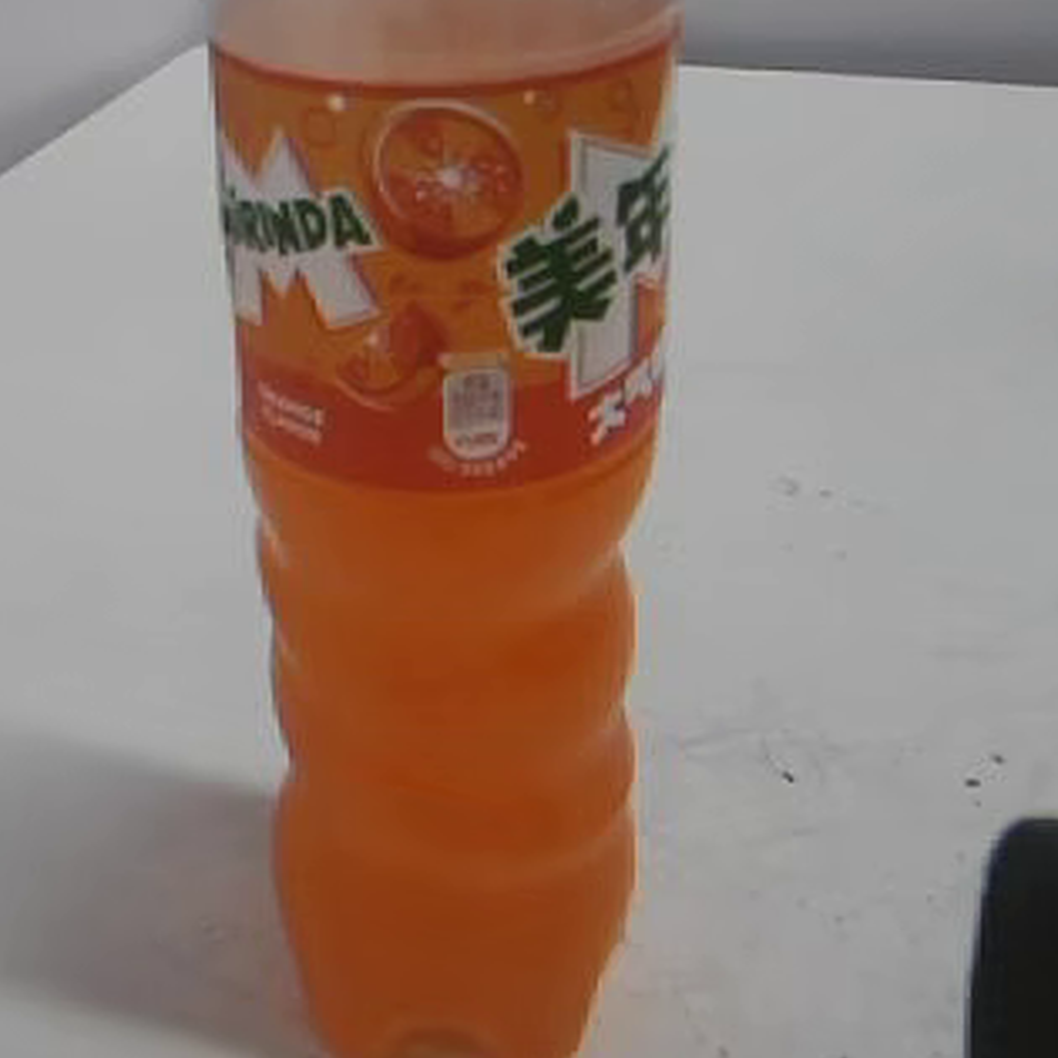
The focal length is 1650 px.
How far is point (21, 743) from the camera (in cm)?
33.3
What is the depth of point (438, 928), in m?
0.25
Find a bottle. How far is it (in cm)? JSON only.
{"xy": [451, 549], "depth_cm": 21.3}
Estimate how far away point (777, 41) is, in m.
0.72
